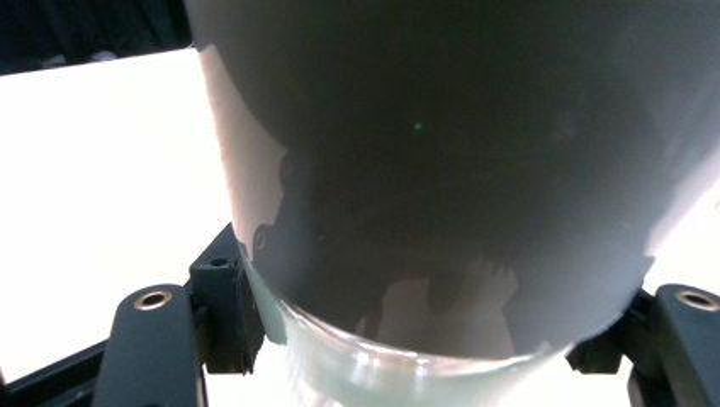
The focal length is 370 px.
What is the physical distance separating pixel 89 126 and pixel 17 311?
0.153 m

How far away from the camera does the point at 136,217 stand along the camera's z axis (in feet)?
0.680

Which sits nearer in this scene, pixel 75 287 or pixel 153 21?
pixel 75 287

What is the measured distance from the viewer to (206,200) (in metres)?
0.219

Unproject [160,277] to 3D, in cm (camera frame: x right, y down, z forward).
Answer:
(-9.9, 3.6, 18.1)

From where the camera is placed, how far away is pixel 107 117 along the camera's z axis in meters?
0.277

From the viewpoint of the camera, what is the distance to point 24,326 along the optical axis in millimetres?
161

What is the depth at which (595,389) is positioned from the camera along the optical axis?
0.481 ft

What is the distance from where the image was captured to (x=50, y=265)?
0.600 ft

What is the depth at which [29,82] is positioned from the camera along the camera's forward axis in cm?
30.9

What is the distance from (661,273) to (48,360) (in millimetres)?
299

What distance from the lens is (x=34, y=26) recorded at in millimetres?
1529

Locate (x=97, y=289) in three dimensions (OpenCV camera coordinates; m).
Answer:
(-0.126, 0.041, 0.175)

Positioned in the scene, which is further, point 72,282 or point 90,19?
point 90,19

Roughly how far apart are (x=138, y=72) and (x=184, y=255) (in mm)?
232

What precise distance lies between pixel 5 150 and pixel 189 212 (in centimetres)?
14.8

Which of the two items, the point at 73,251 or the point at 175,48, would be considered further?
the point at 175,48
